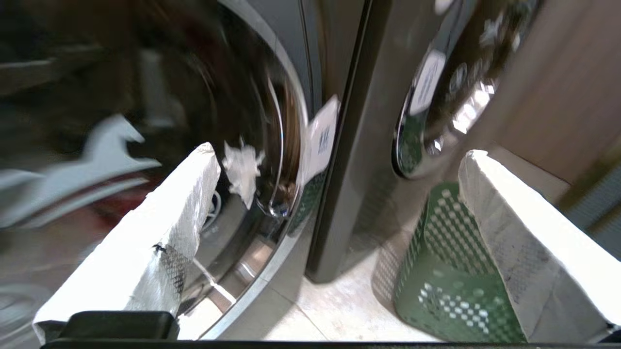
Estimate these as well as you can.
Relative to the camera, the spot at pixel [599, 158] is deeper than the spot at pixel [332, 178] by 0.226 metres.
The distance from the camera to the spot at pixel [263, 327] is 0.733 metres.
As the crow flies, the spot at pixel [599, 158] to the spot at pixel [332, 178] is 0.730 metres.
